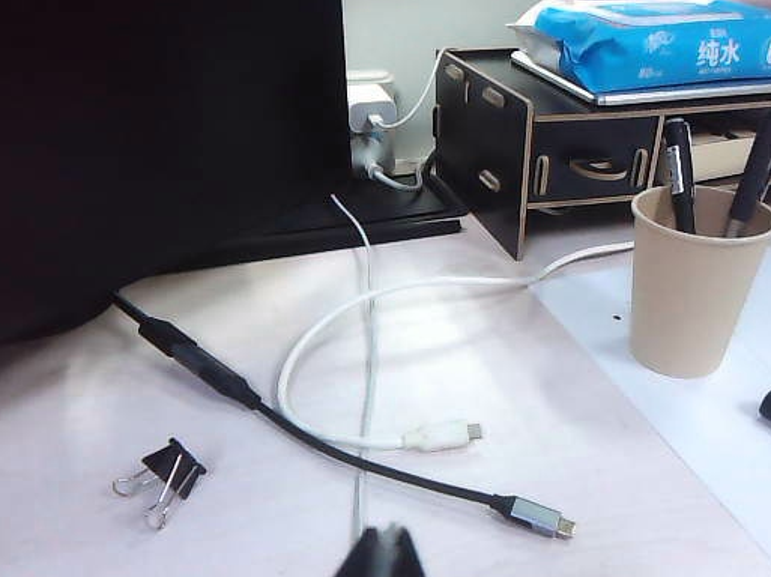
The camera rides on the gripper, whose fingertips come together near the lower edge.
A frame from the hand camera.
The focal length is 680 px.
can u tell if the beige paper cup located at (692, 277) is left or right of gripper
Right
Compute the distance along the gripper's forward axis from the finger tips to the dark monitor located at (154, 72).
11.4 inches
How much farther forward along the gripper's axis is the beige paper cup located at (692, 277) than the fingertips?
9.8 inches
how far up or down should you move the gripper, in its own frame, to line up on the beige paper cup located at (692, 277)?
Down 3.6 inches
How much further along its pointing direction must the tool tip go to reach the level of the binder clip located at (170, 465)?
6.1 inches
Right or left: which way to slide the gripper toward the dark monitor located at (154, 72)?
Left
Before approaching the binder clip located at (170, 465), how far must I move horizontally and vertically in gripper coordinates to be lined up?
Left 4.6 inches / down 5.4 inches
